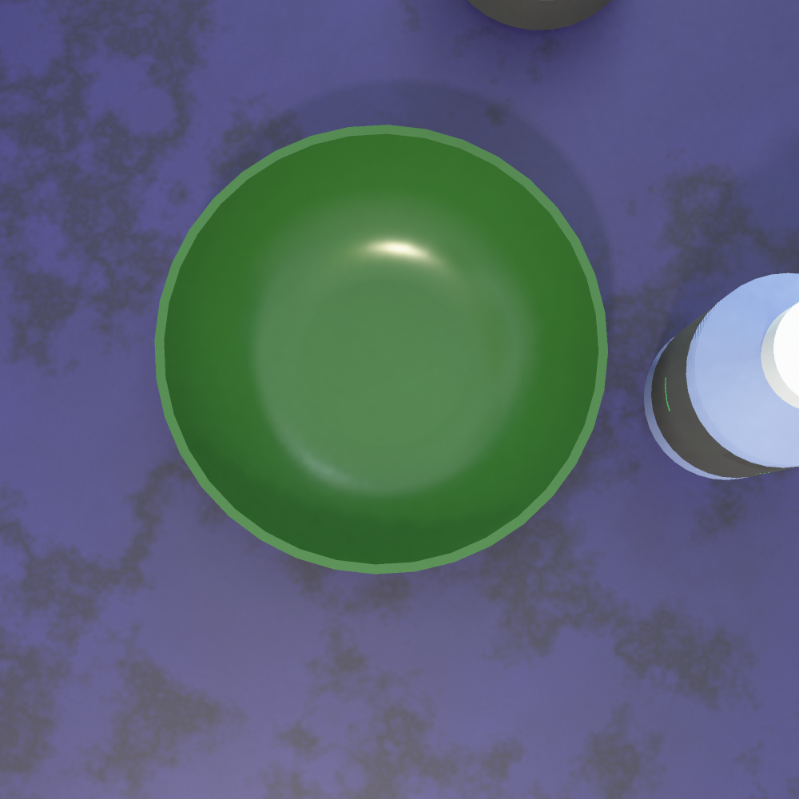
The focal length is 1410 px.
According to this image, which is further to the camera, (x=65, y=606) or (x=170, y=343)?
(x=65, y=606)

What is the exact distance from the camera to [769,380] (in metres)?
0.378

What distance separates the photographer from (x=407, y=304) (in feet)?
1.603

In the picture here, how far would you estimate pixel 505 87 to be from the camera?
1.644 ft

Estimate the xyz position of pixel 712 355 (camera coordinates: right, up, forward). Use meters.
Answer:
(0.089, 0.012, 0.399)

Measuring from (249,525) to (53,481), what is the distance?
0.086 meters

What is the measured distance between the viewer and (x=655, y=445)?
1.599 ft

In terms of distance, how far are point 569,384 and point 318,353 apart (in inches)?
3.47

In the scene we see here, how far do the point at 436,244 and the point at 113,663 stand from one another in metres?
0.181

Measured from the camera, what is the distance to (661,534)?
1.588 feet

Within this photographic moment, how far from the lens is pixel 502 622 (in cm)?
48.1

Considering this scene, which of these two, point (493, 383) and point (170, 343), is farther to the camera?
point (493, 383)

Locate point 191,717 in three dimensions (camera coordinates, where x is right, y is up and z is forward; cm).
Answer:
(-7.1, -10.8, 47.8)

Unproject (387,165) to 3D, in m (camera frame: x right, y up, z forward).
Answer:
(-0.004, 0.078, 0.469)

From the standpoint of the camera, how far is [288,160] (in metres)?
0.456

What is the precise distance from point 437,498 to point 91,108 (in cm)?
18.5

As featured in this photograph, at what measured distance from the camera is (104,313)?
493 millimetres

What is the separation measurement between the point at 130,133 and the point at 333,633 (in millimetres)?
190

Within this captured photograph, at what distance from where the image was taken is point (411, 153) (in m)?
0.463

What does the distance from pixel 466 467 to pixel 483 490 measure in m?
0.014
